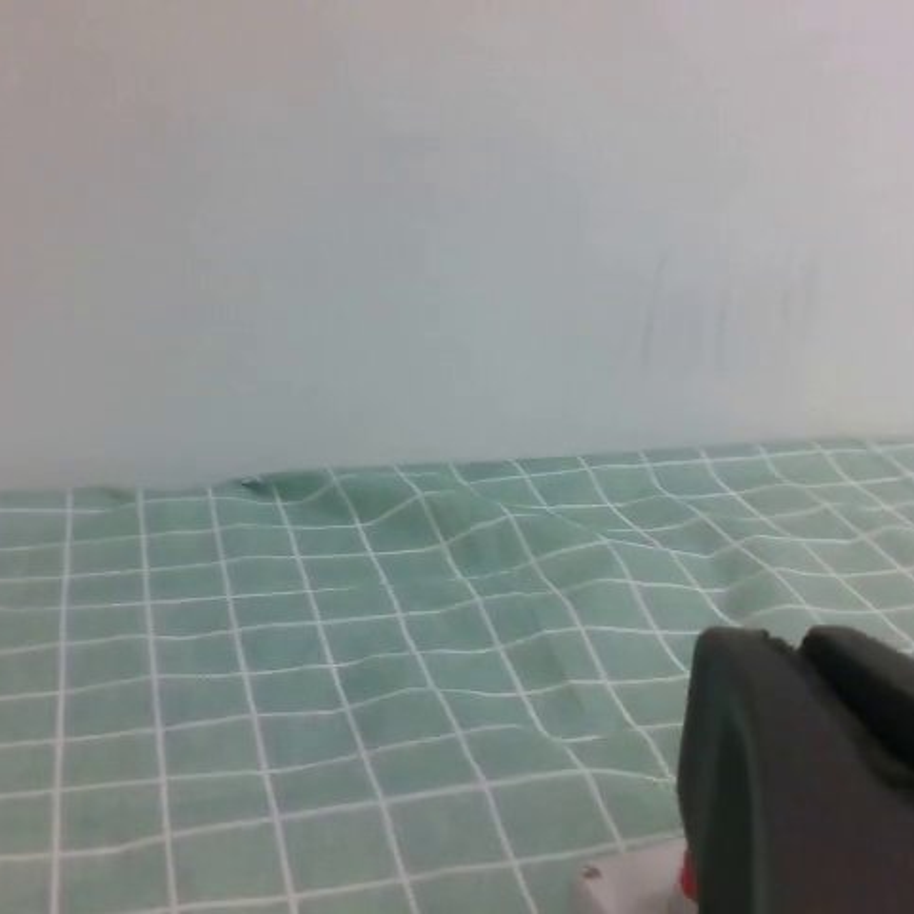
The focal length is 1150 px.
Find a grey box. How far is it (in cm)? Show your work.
Location: (606, 886)
Opposite edges: (581, 876), (680, 876)
Size in pixels = 680 - 581 = 99 px
Actual size ≈ 3.3 cm
Distance = focal length · actual size / size in pixels = 1150 · 3.3 / 99 = 38.3 cm
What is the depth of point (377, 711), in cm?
58.2
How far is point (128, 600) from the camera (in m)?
0.680
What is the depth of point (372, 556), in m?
0.726
